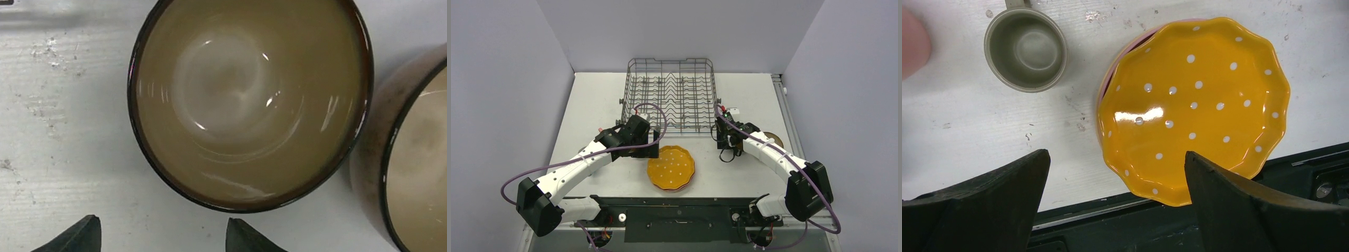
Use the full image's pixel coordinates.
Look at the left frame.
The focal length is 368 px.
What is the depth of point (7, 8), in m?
0.187
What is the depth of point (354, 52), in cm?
16.5
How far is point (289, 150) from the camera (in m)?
0.195
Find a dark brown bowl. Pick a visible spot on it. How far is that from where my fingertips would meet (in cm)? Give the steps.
Where the fingertips would meet: pixel (162, 222), depth ≈ 14.9 cm
Dark brown bowl: pixel (249, 85), depth ≈ 21.0 cm
Ahead = object depth − fingertip depth = 21.0 − 14.9 = 6.1 cm
Right of the fingertips ≈ 4.9 cm
Down from the fingertips ≈ -7.1 cm
Total distance = √(ahead² + right² + down²) = √(6.1² + 4.9² + (-7.1)²) = 10.6 cm
